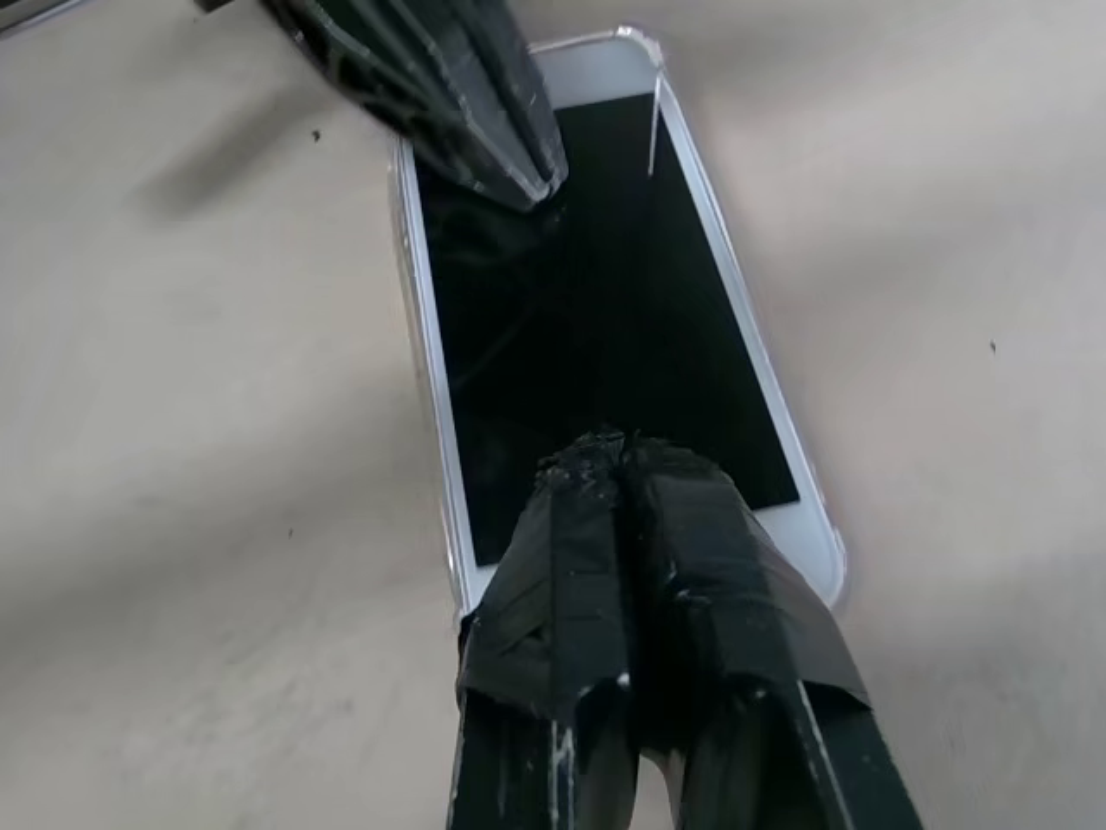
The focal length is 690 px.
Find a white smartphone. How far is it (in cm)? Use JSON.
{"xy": [593, 312], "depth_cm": 12.1}
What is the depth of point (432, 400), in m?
0.119
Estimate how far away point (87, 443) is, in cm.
12.1
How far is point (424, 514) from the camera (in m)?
0.113
